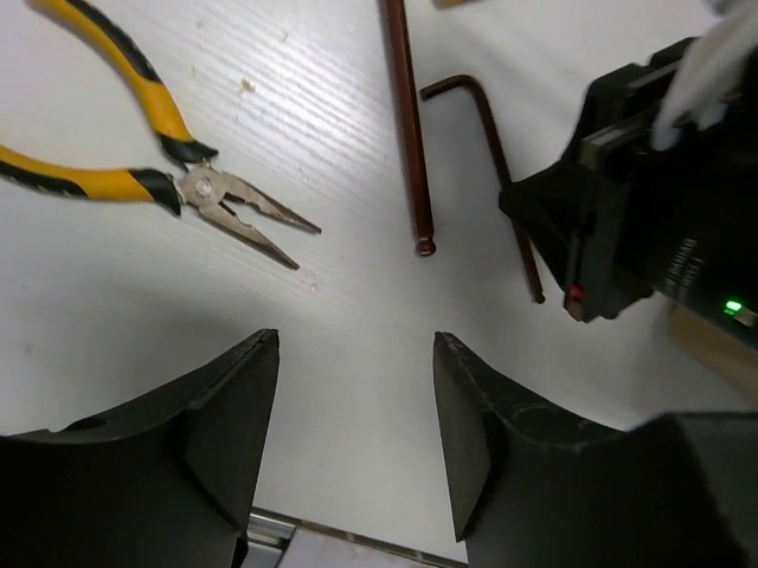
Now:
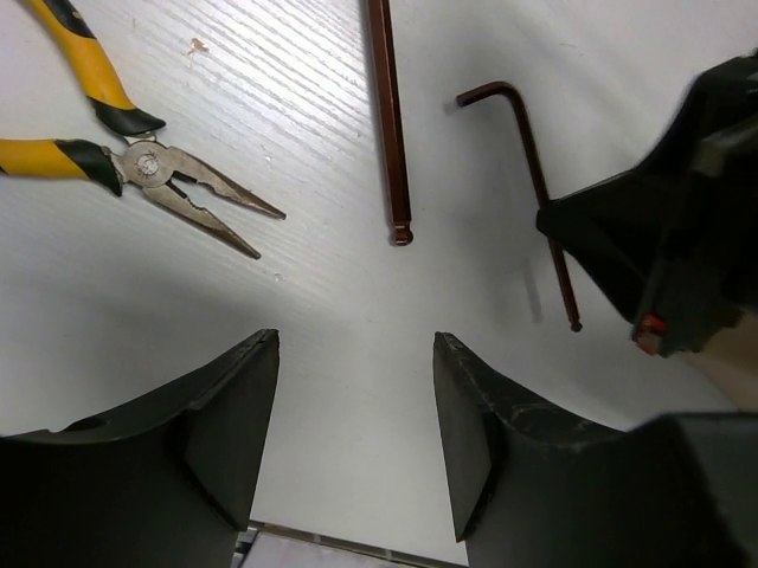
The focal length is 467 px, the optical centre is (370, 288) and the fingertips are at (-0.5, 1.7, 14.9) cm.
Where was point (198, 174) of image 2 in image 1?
[246, 195]
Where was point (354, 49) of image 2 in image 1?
[379, 84]
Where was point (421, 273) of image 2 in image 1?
[444, 282]
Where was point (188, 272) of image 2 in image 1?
[236, 283]
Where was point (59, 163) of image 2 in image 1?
[130, 188]
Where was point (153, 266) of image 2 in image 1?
[205, 277]
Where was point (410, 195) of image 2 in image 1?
[432, 210]
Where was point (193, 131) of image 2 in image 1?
[241, 158]
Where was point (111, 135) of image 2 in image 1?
[174, 163]
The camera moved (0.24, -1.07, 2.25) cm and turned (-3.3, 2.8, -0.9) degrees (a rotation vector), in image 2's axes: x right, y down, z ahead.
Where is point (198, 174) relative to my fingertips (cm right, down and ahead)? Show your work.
In image 1: (246, 195)
Lens distortion: small
Corrected for the turn = (246, 195) rotated by (3.3, -2.8, 0.9) degrees = (221, 163)
Shift in x = 221 - 198 = 23 px
Pixels from centre = 221 - 370 = -149 px
Depth = (focal length * move right - pixels from centre * move ahead) / shift = (467 * 0.24 - (-149) * 2.25) / 23 = (112.08 - (-335.25)) / 23 = 447.33 / 23 = 19.4 cm
Right of the camera = (x - centre x) * depth / focal length = (198 - 370) * 19.4 / 467 = -7.1 cm
Down from the camera = (y - centre y) * depth / focal length = (174 - 288) * 19.4 / 467 = -4.7 cm
Offset = (right, down, depth) - fingertips = (-7.1, -4.7, 19.4) - (-0.5, 1.7, 14.9) = (-6.6, -6.4, 4.5) cm
Between the fingers? no
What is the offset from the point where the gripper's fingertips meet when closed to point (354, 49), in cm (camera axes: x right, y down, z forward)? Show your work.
In image 1: (379, 84)
Lens distortion: small
Corrected for the turn = (379, 84) rotated by (3.3, -2.8, 0.9) degrees = (360, 51)
Shift in x = 360 - 354 = 6 px, too small to triangulate
Estimated depth: about 20.9 cm
Right of the camera = (x - centre x) * depth / focal length = (354 - 370) * 20.9 / 467 = -0.7 cm
Down from the camera = (y - centre y) * depth / focal length = (49 - 288) * 20.9 / 467 = -10.7 cm
Offset = (right, down, depth) - fingertips = (-0.7, -10.7, 20.9) - (-0.5, 1.7, 14.9) = (-0.2, -12.4, 6.0) cm
Between the fingers? no
